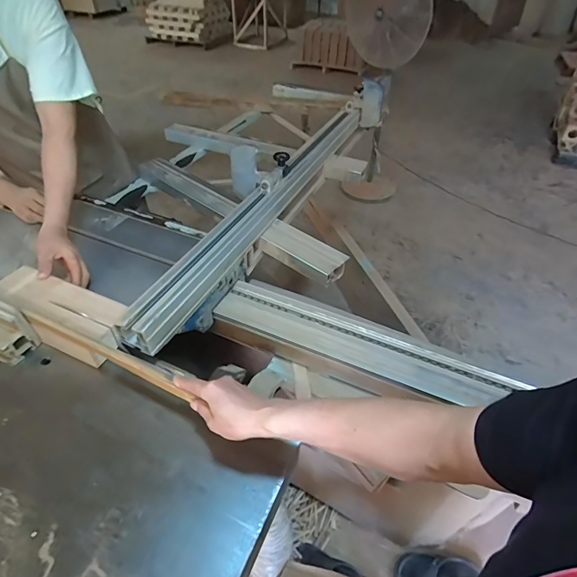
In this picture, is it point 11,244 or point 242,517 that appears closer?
point 242,517

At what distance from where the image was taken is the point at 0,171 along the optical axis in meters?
1.249

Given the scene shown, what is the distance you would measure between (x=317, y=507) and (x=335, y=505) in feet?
0.217

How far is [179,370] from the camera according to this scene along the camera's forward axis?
777mm

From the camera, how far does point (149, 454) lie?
616 millimetres

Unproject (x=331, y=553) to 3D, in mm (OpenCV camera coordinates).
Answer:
(148, 901, 1291)

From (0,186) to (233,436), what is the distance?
1096mm

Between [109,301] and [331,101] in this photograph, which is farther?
[331,101]

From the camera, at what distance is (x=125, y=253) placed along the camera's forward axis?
40.11 inches

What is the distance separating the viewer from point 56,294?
79.0 centimetres

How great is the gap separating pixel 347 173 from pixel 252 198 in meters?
0.500

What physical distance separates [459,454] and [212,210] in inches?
39.21

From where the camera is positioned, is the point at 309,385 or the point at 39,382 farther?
the point at 309,385

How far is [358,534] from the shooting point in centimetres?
133.6

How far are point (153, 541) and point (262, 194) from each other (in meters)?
0.855

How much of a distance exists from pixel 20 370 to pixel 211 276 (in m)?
0.424

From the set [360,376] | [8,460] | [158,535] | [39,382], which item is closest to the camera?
[158,535]

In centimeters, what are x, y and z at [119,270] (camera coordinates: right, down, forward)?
(-44.2, -4.7, 99.0)

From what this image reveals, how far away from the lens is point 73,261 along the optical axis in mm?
857

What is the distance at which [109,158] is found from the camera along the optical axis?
131.2 cm

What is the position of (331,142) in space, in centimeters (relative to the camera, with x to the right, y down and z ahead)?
(16.0, -54.6, 141.7)

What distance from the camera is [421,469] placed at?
1.421 ft

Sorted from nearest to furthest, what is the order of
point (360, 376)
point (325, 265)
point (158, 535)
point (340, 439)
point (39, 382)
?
point (340, 439)
point (158, 535)
point (39, 382)
point (360, 376)
point (325, 265)
